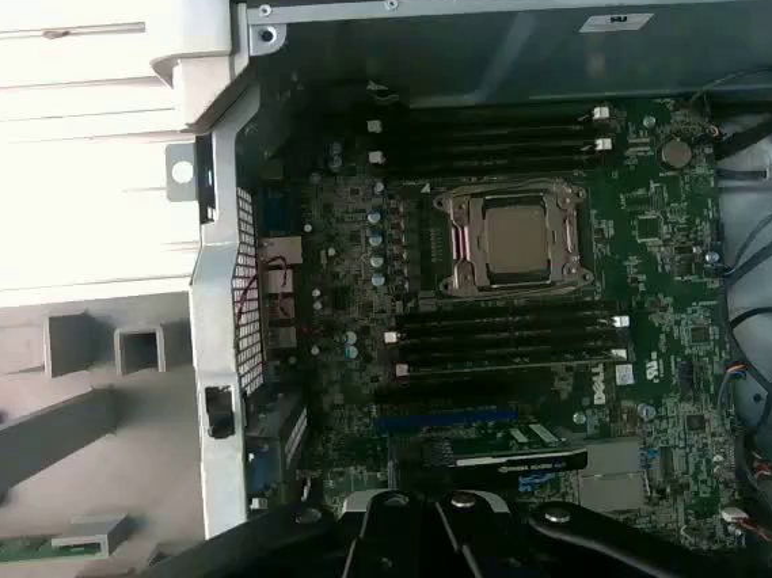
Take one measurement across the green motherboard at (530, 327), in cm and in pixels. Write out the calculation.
True span: about 29.7 cm
Edge pixels: (273, 334), (719, 322)
Span in pixels = sqrt((719 - 273)^2 + (334 - 322)^2) = 446 px
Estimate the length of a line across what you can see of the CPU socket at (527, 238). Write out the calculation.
True span: about 8.3 cm
Edge pixels: (452, 243), (576, 235)
Span in pixels = sqrt((576 - 452)^2 + (243 - 235)^2) = 124 px
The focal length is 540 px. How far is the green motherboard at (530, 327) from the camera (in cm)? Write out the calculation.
Depth = focal length * true span / span in pixels = 540 * 29.7 / 446 = 36.0 cm
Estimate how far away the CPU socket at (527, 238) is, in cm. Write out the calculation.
Depth = focal length * true span / span in pixels = 540 * 8.3 / 124 = 36.1 cm
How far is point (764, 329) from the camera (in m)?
0.366
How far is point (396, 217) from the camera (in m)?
0.357
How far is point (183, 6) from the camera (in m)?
0.208
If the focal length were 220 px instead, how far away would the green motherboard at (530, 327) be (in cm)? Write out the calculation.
Depth = focal length * true span / span in pixels = 220 * 29.7 / 446 = 14.7 cm
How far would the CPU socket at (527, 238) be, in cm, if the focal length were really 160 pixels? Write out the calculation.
Depth = focal length * true span / span in pixels = 160 * 8.3 / 124 = 10.7 cm
